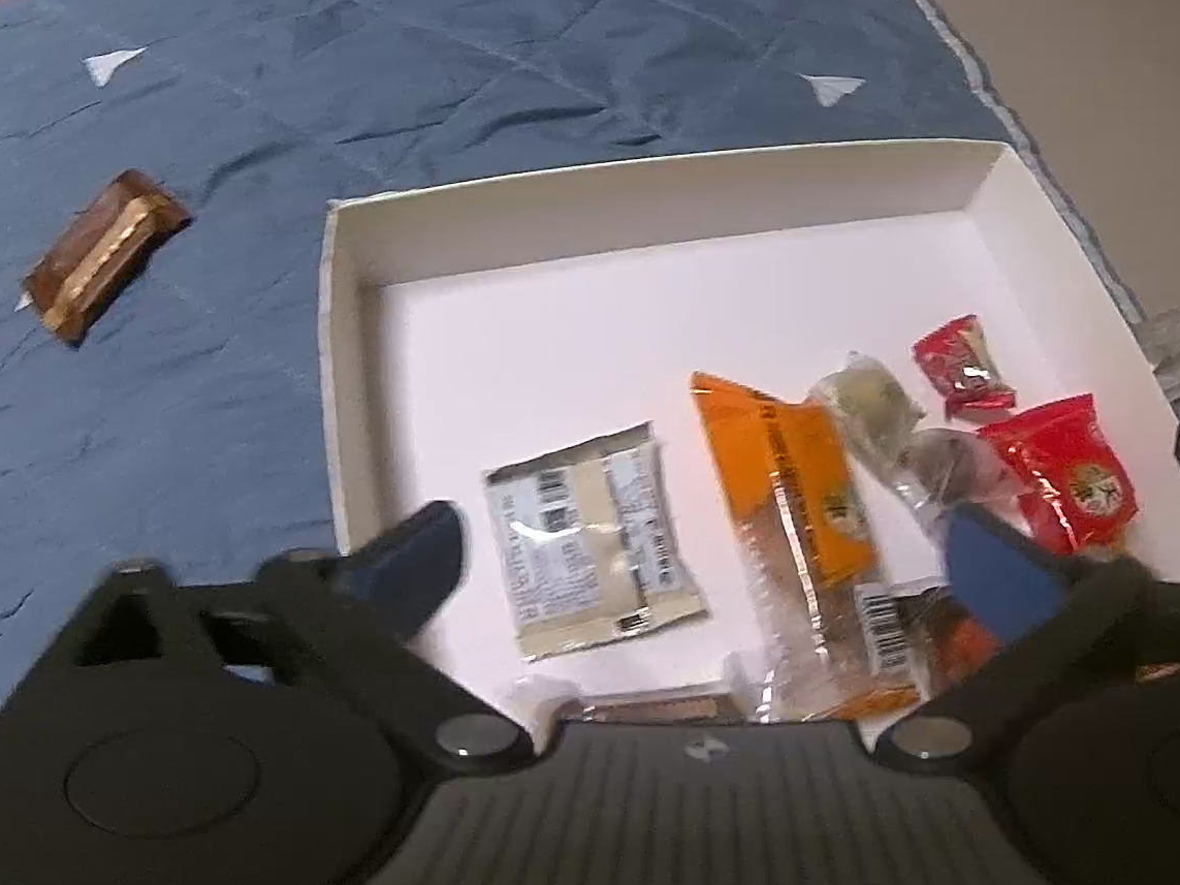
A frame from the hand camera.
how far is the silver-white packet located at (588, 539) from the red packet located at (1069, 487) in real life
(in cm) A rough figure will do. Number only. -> 19
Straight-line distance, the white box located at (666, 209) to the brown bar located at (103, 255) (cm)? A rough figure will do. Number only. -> 27
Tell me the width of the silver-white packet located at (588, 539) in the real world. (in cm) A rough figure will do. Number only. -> 6
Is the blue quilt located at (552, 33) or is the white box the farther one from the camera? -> blue quilt
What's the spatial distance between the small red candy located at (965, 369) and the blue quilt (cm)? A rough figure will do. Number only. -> 29
